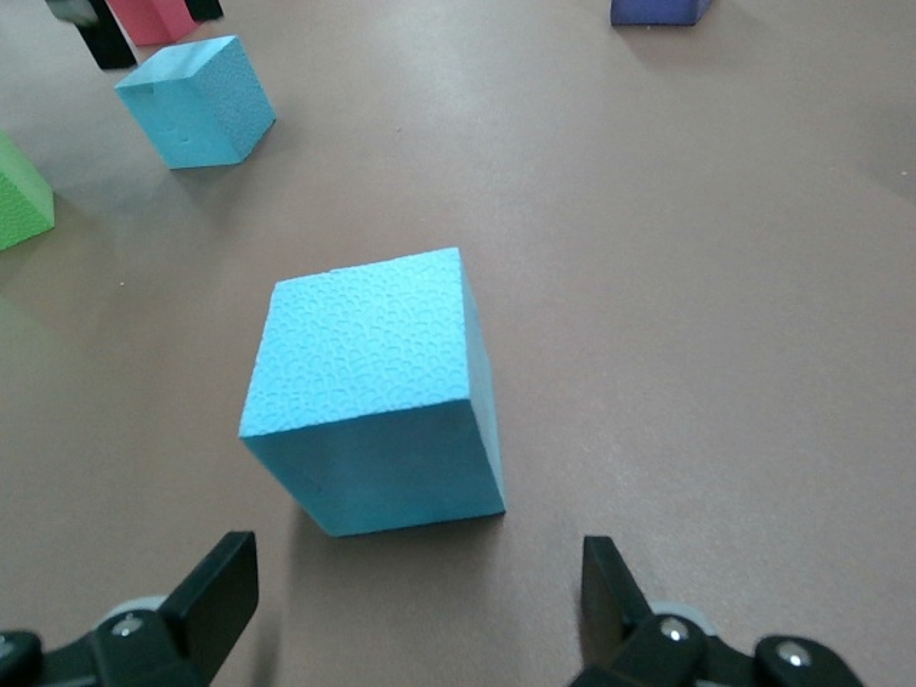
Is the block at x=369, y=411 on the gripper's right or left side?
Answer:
Left
